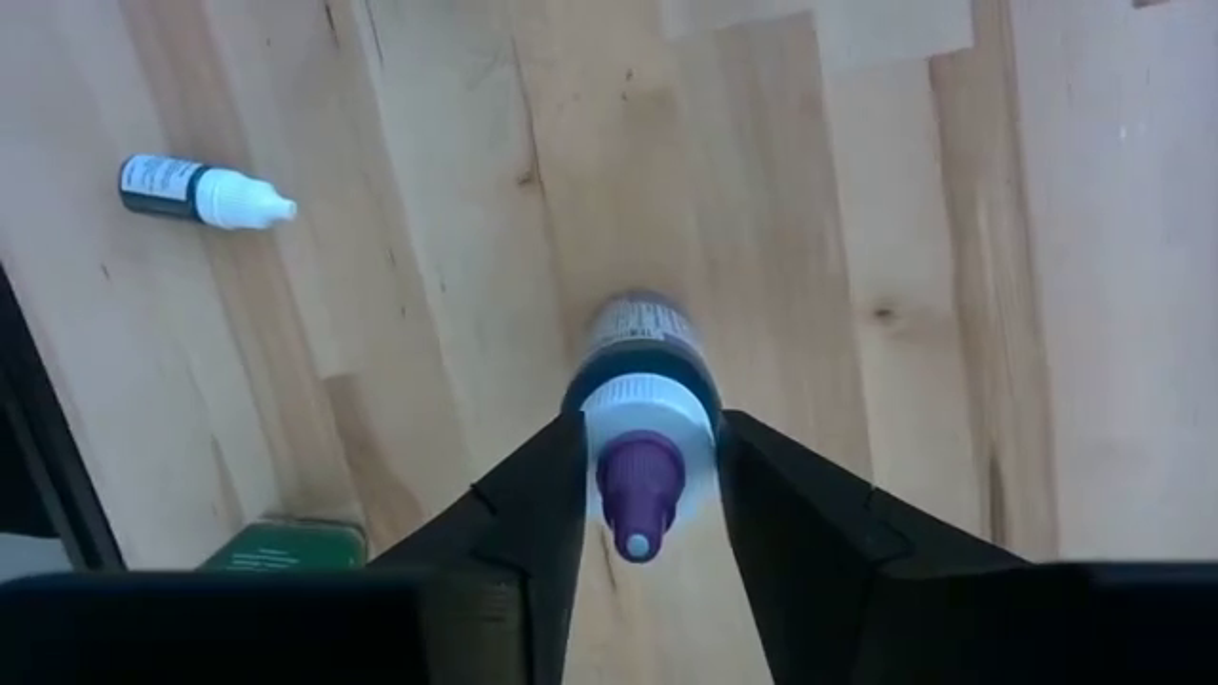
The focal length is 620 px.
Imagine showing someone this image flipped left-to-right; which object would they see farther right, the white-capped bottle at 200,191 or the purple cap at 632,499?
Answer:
the white-capped bottle
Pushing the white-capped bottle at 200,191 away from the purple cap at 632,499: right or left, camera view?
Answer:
left
